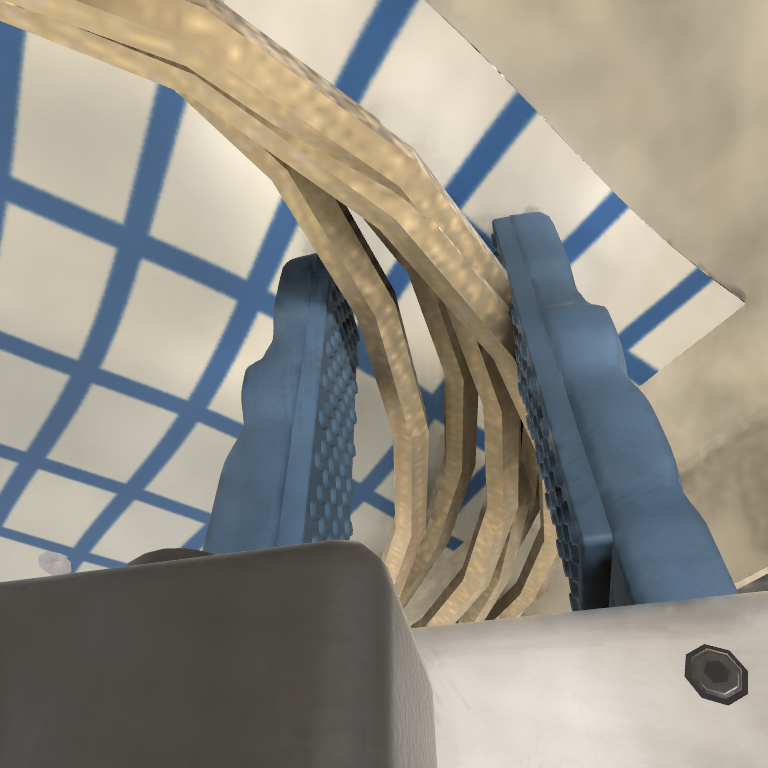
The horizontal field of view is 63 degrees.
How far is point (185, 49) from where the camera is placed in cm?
7.5

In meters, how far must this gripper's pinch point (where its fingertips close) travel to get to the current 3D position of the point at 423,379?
0.035

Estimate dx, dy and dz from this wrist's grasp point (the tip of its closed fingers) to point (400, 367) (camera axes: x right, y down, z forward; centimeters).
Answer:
(1.0, 1.7, -2.0)

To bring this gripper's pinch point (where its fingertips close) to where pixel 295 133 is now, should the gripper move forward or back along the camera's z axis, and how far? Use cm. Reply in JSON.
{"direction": "back", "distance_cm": 5.1}

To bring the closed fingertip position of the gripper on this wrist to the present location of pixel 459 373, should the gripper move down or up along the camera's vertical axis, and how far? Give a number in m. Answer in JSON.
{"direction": "down", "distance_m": 0.018}

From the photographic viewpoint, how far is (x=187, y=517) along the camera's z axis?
19.7 centimetres

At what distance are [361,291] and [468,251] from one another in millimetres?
19

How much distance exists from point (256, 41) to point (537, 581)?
15.2 centimetres

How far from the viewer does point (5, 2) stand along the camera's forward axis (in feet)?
0.246

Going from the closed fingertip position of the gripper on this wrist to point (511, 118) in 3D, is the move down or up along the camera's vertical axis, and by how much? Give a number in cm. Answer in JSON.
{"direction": "up", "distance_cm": 2.9}

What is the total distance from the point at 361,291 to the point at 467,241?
19 millimetres

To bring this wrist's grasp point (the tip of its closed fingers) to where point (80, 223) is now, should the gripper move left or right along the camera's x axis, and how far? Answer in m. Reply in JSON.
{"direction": "left", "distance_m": 0.056}

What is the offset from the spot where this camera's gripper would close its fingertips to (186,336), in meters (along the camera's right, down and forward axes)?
(-0.040, 0.009, 0.015)

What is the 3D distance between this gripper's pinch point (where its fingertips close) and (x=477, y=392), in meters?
0.036

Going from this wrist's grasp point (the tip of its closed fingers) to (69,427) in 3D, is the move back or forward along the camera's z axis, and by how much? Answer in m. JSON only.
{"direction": "forward", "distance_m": 0.036}

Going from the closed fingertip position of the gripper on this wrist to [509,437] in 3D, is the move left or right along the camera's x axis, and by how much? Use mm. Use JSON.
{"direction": "right", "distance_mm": 34}

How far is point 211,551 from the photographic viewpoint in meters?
0.077

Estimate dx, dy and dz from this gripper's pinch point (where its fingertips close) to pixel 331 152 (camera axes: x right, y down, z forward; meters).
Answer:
(0.000, -0.012, -0.049)

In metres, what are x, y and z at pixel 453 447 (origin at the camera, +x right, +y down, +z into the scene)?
(0.017, 0.015, 0.149)

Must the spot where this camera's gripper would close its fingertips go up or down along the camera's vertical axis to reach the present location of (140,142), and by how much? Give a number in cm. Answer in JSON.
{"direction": "up", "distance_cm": 2.6}
